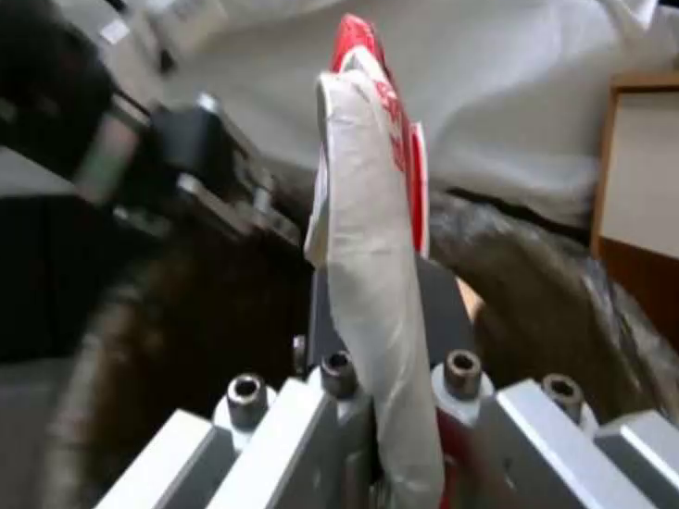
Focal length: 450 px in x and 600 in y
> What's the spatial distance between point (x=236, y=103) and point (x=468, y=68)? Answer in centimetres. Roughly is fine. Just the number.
27
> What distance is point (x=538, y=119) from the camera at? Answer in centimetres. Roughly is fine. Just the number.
56
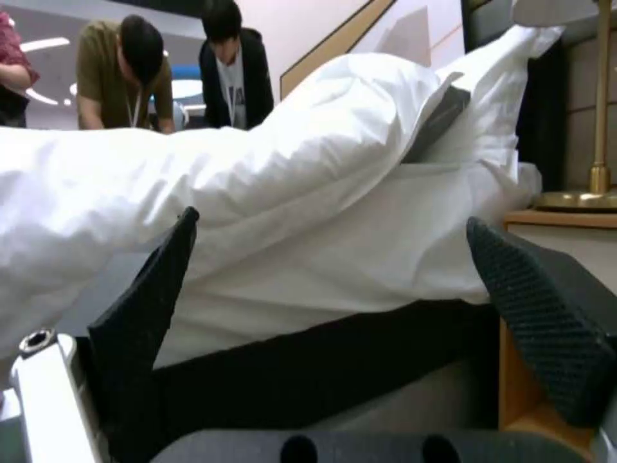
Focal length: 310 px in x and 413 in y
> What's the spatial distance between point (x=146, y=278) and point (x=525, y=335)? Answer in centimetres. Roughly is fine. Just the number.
11
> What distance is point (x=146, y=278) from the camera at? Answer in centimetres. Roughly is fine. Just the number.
9
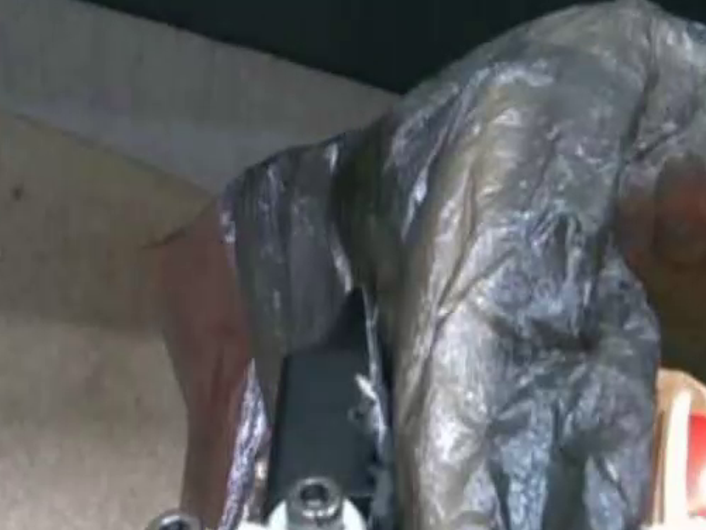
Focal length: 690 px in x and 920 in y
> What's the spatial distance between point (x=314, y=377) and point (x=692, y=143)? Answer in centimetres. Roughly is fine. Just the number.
9
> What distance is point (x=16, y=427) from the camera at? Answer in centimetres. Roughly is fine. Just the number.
42
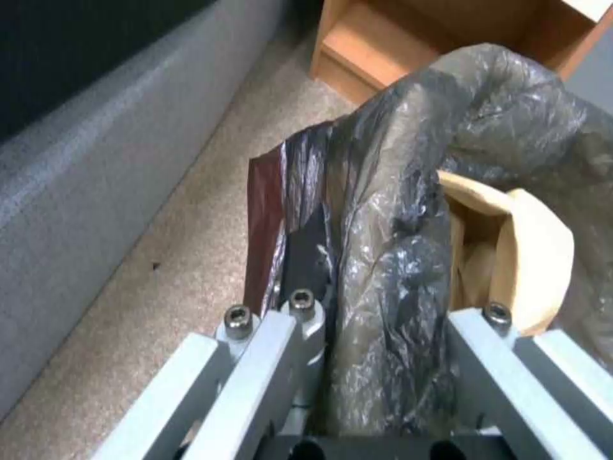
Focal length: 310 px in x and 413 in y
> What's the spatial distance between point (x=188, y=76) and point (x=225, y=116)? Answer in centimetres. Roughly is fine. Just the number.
16
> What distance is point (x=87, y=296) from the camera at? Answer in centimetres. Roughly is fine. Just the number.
34
